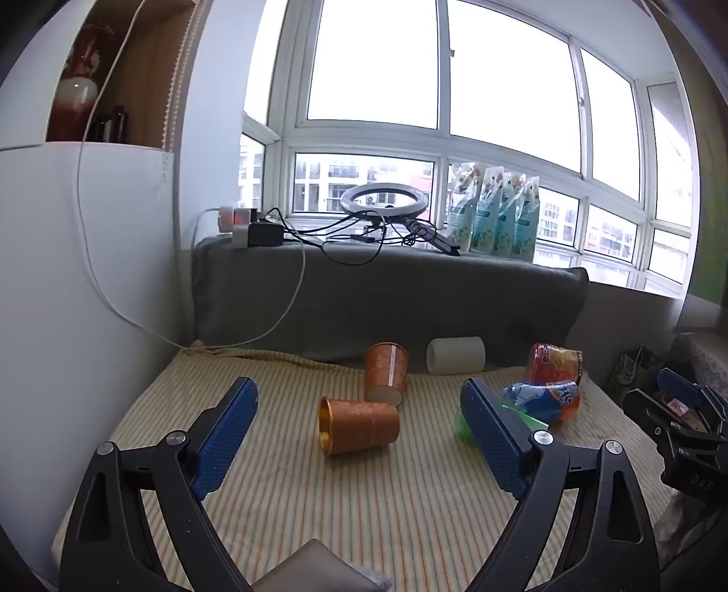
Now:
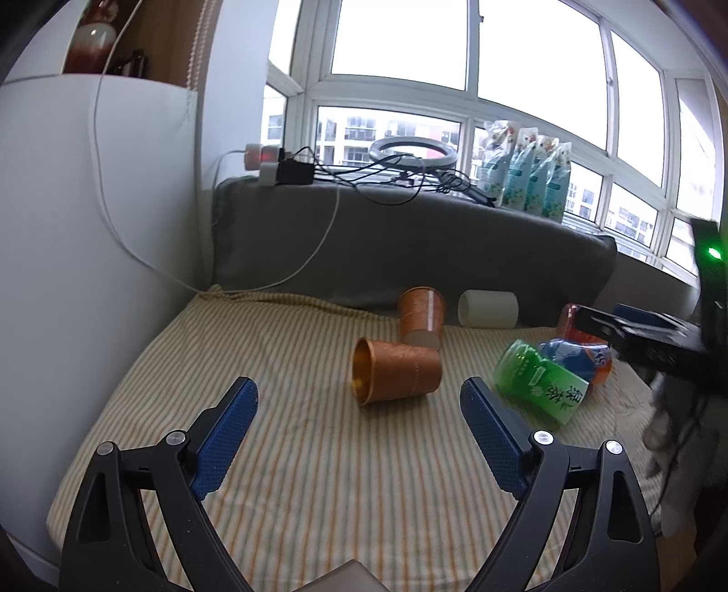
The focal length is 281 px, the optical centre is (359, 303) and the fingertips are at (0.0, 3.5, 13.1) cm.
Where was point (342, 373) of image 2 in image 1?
[311, 426]
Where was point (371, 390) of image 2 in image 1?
[331, 444]
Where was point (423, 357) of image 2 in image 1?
[380, 413]
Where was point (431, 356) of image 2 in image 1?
[388, 412]
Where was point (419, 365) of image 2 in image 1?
[376, 421]
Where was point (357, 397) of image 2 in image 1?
[323, 449]
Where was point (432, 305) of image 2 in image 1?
[394, 360]
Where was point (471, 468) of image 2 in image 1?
[427, 511]
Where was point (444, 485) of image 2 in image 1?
[400, 526]
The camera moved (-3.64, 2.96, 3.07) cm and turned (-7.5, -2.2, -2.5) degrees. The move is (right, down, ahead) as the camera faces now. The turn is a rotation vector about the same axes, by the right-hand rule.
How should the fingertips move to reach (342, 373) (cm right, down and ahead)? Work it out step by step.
In image 1: (311, 426)
Lens distortion: too large to triangulate
Estimated depth ≈ 34.0 cm
Right of the camera ≈ -2.0 cm
Down from the camera ≈ 8.7 cm
Offset = (right, down, depth) − fingertips = (-2.0, 8.7, 34.0) − (0.0, 3.5, 13.1) = (-2.0, 5.2, 20.9) cm
Would closing now pinch that exact spot? no
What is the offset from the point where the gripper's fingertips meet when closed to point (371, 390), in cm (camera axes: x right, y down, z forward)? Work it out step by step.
In image 1: (331, 444)
Lens distortion: too large to triangulate
Estimated depth ≈ 26.0 cm
Right of the camera ≈ 1.2 cm
Down from the camera ≈ 8.4 cm
Offset = (right, down, depth) − fingertips = (1.2, 8.4, 26.0) − (0.0, 3.5, 13.1) = (1.2, 4.9, 12.9) cm
Would closing now pinch that exact spot? no
